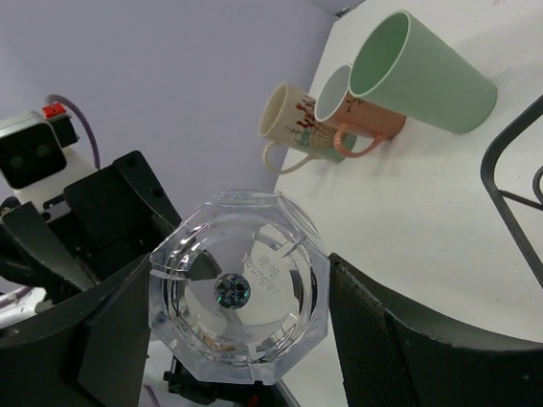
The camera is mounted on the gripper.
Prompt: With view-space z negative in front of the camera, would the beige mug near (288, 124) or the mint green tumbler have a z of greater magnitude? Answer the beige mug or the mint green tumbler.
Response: the beige mug

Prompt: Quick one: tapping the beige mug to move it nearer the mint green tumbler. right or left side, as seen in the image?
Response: left

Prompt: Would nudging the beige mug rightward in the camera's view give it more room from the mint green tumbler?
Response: no

